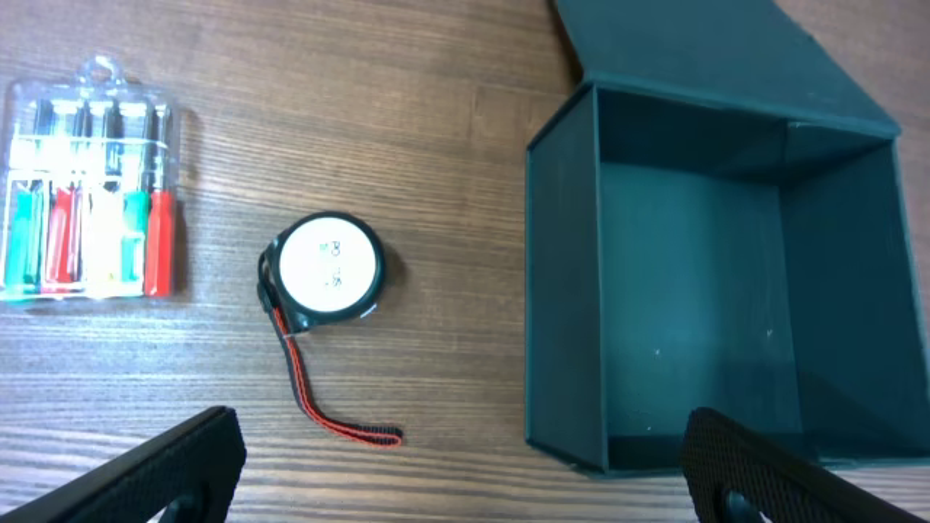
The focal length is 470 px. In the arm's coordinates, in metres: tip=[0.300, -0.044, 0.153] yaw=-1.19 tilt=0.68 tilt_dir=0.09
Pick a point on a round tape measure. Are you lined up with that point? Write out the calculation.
Round tape measure: at (330, 269)
Where the gripper would land if lowered vertically: (392, 382)
Gap right in the image ≈ -0.035 m
Gap up in the image ≈ 0.054 m
Image right, in the arm's axes = (cos(yaw), sin(yaw)) = (cos(-1.19), sin(-1.19)) = (0.372, -0.928)
Image up, in the arm's axes = (-sin(yaw), cos(yaw)) = (0.928, 0.372)
Move = gap right × image right + gap up × image up = -0.035 × (0.372, -0.928) + 0.054 × (0.928, 0.372) = (0.037, 0.053) m
Goal = tip + move = (0.300, -0.044) + (0.037, 0.053) = (0.337, 0.009) m
Length of the move = √(0.037² + 0.053²) = 0.065 m
Lined up (within 0.02 m)? 0.065 ≥ 0.02, so no
